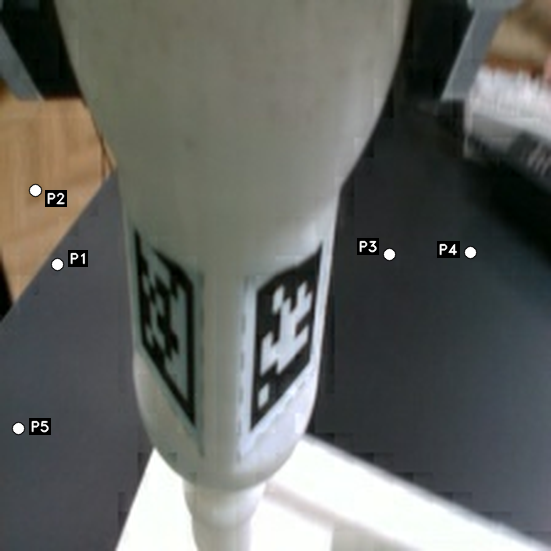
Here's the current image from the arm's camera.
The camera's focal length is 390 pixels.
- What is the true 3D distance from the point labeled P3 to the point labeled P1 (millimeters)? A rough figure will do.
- 272 mm
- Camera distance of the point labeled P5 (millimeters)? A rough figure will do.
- 240 mm
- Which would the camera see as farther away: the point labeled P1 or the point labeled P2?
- the point labeled P2
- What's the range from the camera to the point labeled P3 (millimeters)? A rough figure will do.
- 336 mm
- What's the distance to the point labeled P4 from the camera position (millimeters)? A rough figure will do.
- 343 mm
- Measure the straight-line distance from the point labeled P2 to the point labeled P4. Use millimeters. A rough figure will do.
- 1545 mm
